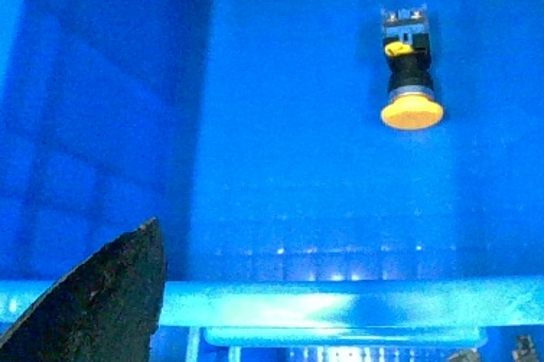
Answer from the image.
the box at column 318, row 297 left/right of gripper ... left
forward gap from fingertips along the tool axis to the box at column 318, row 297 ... 6.5 cm
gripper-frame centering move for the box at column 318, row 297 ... left 1.8 cm and down 8.5 cm
